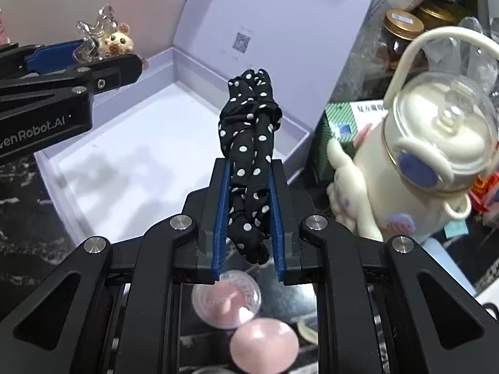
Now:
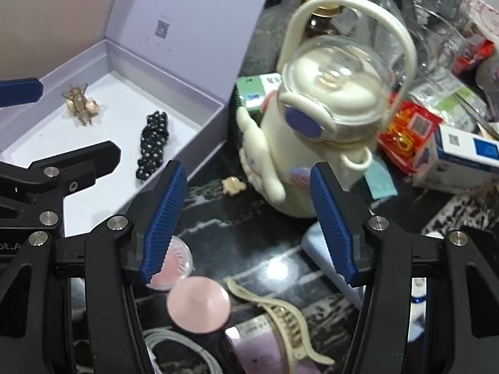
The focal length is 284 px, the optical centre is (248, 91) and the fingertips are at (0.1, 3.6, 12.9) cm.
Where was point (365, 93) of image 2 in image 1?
[477, 138]
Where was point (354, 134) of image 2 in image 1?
[461, 183]
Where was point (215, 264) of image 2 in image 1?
[286, 302]
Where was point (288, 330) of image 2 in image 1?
out of view
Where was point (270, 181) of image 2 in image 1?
[368, 227]
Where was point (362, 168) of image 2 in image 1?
[461, 217]
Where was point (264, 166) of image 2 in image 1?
[362, 209]
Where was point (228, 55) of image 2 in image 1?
[320, 79]
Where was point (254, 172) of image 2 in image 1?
[345, 213]
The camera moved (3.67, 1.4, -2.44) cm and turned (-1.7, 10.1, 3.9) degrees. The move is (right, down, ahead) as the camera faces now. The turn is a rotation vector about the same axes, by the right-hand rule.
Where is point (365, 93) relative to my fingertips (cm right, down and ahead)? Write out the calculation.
Match in image 1: (477, 138)
Lens distortion: too large to triangulate
Depth by eye ≈ 17.2 cm
Right of the camera ≈ 7.5 cm
Down from the camera ≈ 0.1 cm
Offset = (right, down, depth) - fingertips = (7.5, 0.1, 17.2) - (0.1, 3.6, 12.9) = (7.4, -3.5, 4.3) cm
Between the fingers? no
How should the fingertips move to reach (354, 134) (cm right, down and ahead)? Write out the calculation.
Match in image 1: (461, 183)
Lens distortion: too large to triangulate
Depth by eye ≈ 17.3 cm
Right of the camera ≈ 6.8 cm
Down from the camera ≈ 2.8 cm
Offset = (right, down, depth) - fingertips = (6.8, 2.8, 17.3) - (0.1, 3.6, 12.9) = (6.7, -0.8, 4.4) cm
Between the fingers? no
